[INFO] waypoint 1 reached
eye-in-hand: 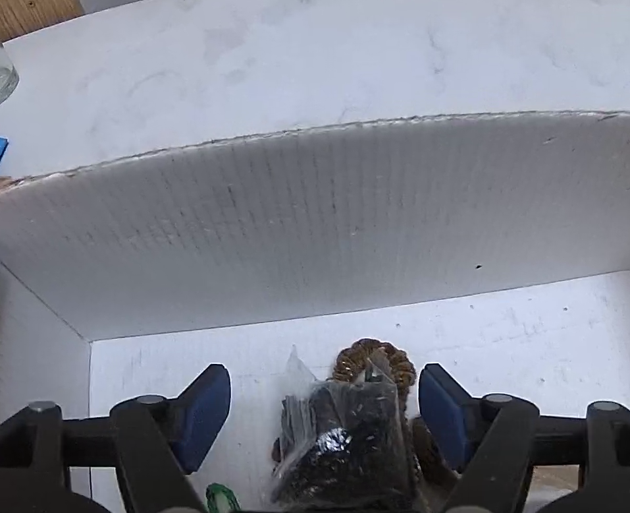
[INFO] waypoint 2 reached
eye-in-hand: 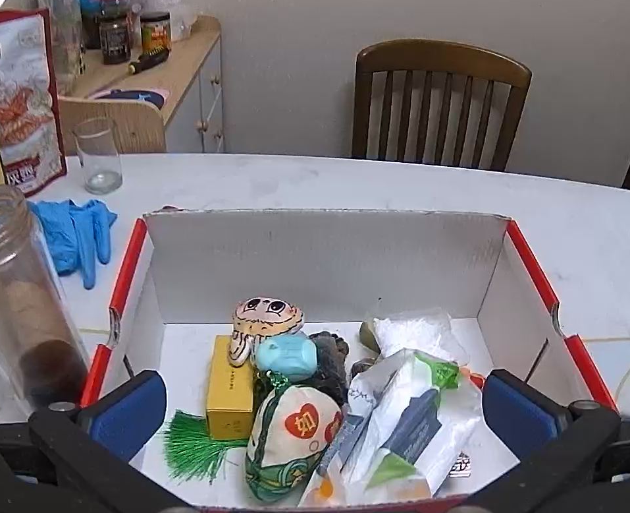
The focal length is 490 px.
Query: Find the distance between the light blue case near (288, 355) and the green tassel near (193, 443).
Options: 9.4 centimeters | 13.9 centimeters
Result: 9.4 centimeters
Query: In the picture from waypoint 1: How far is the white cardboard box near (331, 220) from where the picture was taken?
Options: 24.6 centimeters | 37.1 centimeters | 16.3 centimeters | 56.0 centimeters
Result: 16.3 centimeters
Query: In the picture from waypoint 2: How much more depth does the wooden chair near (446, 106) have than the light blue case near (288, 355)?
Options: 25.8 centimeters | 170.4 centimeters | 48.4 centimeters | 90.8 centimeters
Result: 90.8 centimeters
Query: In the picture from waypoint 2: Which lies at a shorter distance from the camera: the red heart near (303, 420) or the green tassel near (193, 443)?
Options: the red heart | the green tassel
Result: the red heart
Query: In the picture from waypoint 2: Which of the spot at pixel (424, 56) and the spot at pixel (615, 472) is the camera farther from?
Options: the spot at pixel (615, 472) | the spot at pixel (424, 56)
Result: the spot at pixel (424, 56)
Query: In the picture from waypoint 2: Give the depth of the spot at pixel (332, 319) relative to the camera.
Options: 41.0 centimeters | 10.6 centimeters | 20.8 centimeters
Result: 41.0 centimeters
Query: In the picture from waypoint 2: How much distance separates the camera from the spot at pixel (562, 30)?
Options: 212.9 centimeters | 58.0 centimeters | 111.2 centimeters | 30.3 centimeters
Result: 111.2 centimeters
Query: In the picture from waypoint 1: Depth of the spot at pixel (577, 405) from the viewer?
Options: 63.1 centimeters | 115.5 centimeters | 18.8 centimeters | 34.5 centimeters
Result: 18.8 centimeters
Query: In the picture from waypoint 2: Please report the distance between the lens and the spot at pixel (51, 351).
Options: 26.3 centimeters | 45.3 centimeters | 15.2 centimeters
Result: 26.3 centimeters
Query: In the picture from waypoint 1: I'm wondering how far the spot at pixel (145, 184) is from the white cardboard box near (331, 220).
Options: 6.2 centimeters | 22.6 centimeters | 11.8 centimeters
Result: 6.2 centimeters
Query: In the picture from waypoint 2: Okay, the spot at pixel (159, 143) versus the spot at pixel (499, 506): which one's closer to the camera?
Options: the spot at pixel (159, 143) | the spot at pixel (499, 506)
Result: the spot at pixel (499, 506)
